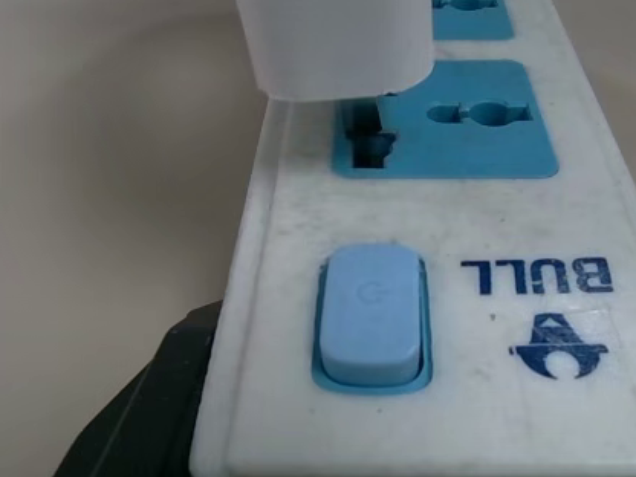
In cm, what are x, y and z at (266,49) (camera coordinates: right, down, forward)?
(-0.6, -2.2, 7.3)

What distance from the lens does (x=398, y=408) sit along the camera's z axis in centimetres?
6.1

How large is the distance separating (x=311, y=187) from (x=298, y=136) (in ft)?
0.041

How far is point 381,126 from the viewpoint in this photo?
9.3 cm

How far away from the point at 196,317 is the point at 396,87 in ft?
0.140

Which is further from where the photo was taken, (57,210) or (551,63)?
(57,210)

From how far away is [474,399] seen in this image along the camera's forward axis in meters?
0.060

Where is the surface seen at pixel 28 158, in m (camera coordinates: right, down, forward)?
(-0.070, -0.020, 0.154)

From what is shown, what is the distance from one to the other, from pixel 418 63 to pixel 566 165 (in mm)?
27

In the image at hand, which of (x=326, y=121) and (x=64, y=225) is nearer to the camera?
(x=326, y=121)

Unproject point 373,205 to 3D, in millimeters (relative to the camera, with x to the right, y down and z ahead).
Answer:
(8, -4, 81)

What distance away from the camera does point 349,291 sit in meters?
0.068

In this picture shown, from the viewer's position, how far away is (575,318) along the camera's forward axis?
0.066m

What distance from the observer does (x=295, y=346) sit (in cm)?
6.7

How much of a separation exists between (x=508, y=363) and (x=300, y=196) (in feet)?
0.120

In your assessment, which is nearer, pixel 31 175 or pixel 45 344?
pixel 45 344

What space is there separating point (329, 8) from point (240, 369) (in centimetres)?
4.1

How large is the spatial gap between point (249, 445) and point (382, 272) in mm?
24

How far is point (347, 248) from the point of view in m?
0.073

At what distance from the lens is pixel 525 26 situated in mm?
115

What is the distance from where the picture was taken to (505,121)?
0.095 meters

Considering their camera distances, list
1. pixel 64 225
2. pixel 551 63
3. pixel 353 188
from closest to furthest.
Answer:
pixel 353 188 → pixel 551 63 → pixel 64 225

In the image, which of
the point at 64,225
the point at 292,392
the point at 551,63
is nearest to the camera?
the point at 292,392
